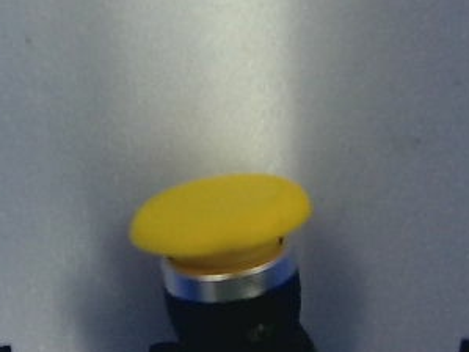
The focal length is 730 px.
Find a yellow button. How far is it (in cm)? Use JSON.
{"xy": [209, 222], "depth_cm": 16.1}
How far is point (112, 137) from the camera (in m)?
0.177
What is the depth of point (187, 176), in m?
0.178
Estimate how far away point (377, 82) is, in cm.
17.8
